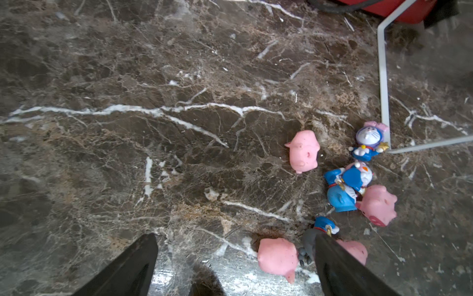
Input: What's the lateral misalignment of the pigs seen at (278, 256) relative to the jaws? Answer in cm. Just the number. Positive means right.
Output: +4.3
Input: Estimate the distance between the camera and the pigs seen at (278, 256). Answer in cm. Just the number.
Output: 16.3
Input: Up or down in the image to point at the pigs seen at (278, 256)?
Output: down
